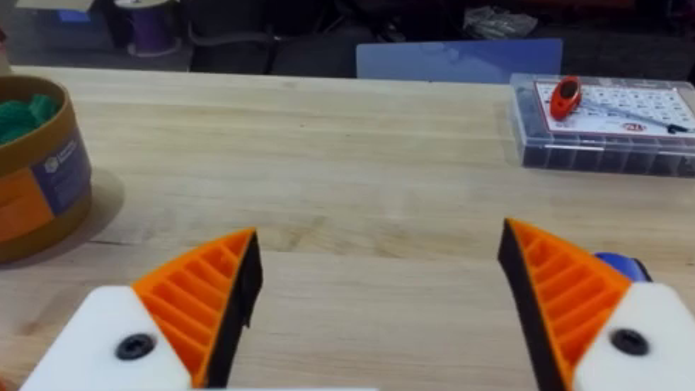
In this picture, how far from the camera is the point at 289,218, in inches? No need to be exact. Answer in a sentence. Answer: The point at 289,218 appears at a camera distance of 17 in.
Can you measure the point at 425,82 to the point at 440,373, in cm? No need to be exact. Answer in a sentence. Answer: The real-world distance between the point at 425,82 and the point at 440,373 is approximately 40 cm.
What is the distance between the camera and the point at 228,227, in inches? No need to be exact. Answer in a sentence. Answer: The z-distance from the camera to the point at 228,227 is 17 in.
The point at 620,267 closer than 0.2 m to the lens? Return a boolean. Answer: false
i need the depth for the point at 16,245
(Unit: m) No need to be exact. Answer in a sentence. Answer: Seen from the camera, the point at 16,245 lies at a depth of 0.40 m.
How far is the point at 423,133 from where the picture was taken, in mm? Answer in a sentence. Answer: The point at 423,133 sits 541 mm from the camera.
